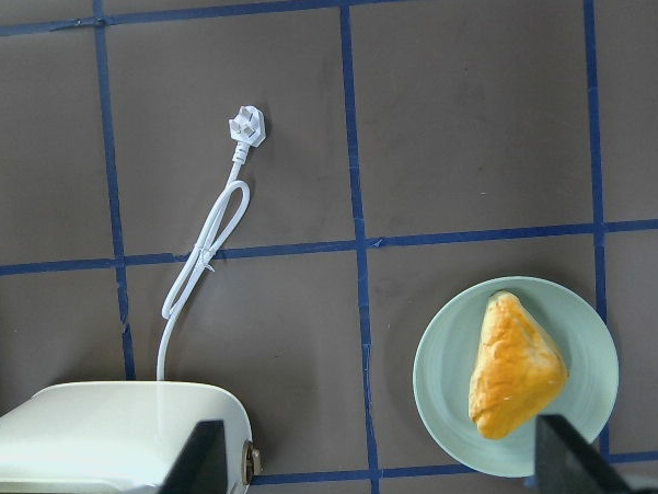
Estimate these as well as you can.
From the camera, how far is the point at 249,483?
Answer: The camera is 484 millimetres from the point at 249,483.
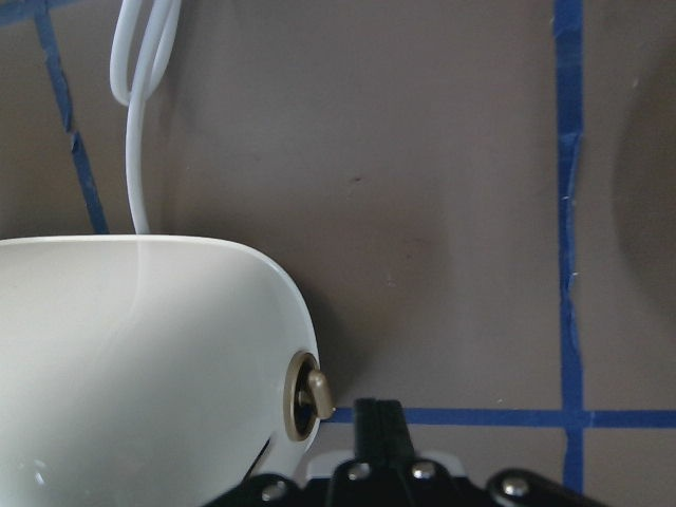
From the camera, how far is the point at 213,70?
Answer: The camera is 232 millimetres from the point at 213,70.
